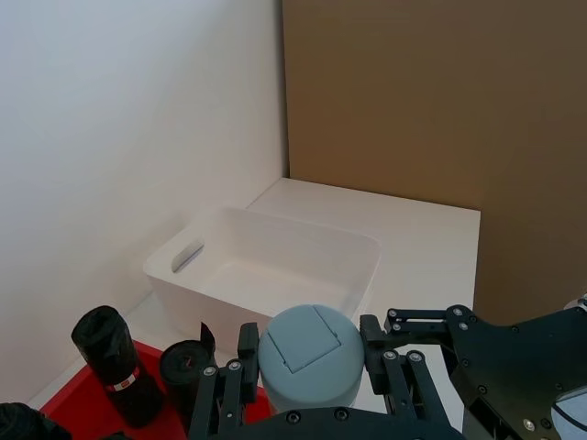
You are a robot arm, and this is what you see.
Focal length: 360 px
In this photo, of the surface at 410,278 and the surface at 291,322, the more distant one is the surface at 410,278.
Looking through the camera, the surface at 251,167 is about 82.3 centimetres away.
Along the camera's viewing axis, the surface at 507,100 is 66.5 centimetres out.
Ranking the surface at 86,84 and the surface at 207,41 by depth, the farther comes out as the surface at 207,41.
